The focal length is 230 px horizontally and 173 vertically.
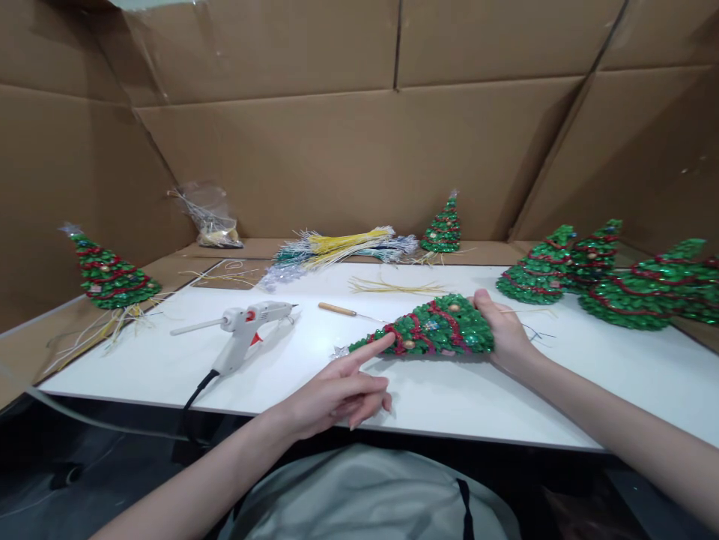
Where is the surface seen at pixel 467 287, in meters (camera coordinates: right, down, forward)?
(0.211, 0.045, 0.478)

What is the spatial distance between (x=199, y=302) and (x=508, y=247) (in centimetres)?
76.2

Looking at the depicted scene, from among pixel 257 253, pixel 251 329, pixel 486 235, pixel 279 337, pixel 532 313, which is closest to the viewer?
pixel 251 329

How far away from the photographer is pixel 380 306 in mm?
417

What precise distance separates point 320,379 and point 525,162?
0.695 m

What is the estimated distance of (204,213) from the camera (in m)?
0.663

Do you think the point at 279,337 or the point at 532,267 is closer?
the point at 279,337

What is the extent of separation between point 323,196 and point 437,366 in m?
0.570

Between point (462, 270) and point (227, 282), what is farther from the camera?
point (462, 270)

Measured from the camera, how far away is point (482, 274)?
0.526 metres

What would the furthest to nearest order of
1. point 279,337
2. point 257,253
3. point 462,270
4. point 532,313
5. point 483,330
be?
point 257,253 > point 462,270 > point 532,313 > point 279,337 > point 483,330

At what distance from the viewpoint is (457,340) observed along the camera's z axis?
0.923ft

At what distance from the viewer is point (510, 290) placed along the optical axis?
0.446m

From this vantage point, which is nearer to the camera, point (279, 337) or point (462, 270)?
point (279, 337)

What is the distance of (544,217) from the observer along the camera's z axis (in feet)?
2.086

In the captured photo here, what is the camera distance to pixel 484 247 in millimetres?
651

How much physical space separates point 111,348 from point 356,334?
0.363 m

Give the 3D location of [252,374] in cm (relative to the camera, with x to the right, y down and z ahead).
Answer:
(-13.9, 17.8, 29.5)

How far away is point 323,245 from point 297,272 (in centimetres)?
11.9

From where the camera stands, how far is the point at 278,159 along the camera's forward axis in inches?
23.05

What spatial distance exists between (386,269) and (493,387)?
1.096 ft

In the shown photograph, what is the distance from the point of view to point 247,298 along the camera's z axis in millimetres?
446

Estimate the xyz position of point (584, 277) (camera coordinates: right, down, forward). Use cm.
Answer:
(39.7, 1.8, 44.1)
